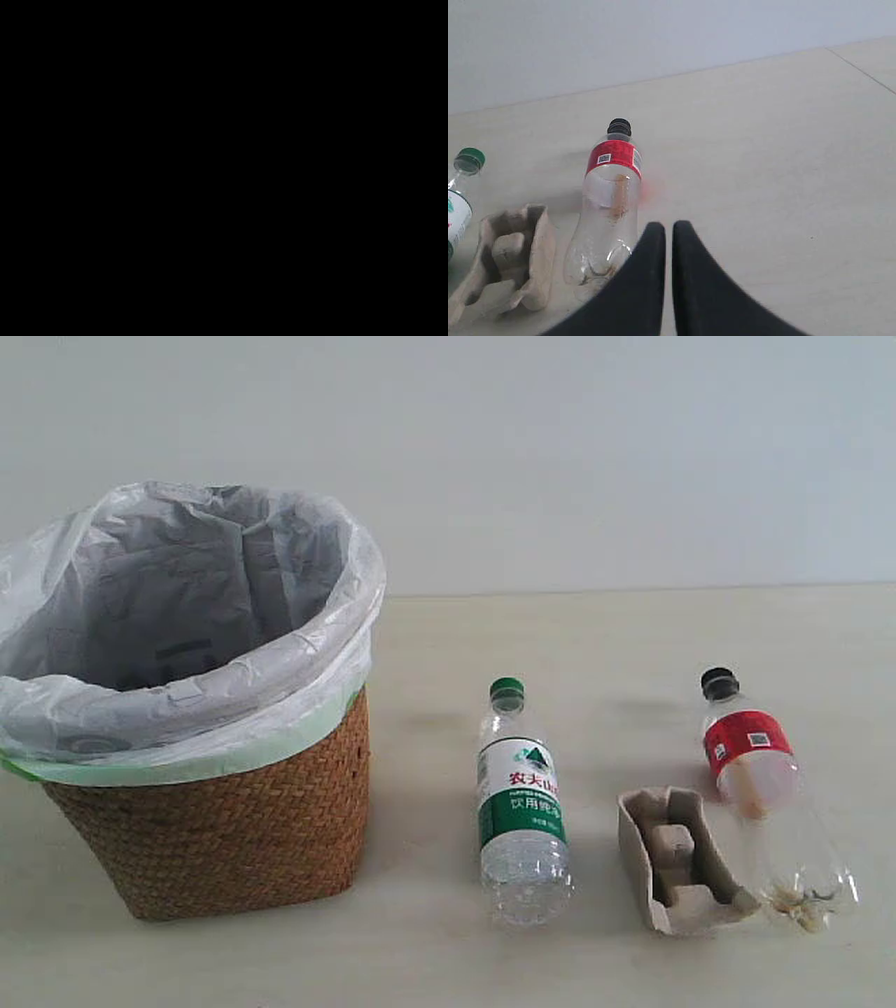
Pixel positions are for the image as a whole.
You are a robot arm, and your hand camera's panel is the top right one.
fingers to the red-label bottle at pixel (608,203) how far
A rough figure will do. Spell it out.

Twenty-five centimetres

